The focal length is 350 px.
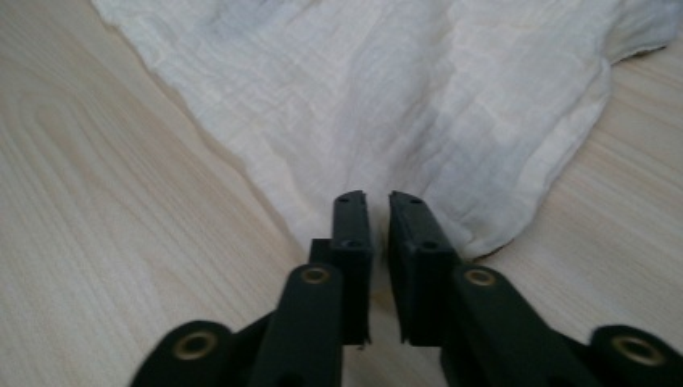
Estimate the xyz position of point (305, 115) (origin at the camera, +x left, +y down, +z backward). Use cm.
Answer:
(1.5, -3.2, -14.3)

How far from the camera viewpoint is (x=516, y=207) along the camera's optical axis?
0.108 metres

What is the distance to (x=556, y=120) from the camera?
0.424 feet

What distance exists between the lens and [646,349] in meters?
0.052

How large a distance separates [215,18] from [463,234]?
0.165 meters

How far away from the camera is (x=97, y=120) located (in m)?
0.161

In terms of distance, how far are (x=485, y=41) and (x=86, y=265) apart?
7.62 inches

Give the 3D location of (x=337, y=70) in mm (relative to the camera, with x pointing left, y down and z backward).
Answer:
(2, -55, -156)

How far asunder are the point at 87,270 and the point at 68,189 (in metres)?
0.040

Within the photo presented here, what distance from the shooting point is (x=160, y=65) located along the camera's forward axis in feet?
0.562

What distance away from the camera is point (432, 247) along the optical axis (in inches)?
2.91

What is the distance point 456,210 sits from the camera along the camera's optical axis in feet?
0.362

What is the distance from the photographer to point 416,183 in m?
0.118

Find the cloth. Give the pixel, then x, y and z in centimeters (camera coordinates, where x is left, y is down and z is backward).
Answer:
(387, 89), at (-1.8, -3.9, -13.3)

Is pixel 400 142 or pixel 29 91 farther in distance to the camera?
pixel 29 91

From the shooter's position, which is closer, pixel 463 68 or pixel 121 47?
pixel 463 68

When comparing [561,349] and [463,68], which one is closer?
[561,349]

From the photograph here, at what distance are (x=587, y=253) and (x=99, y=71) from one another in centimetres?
22.8
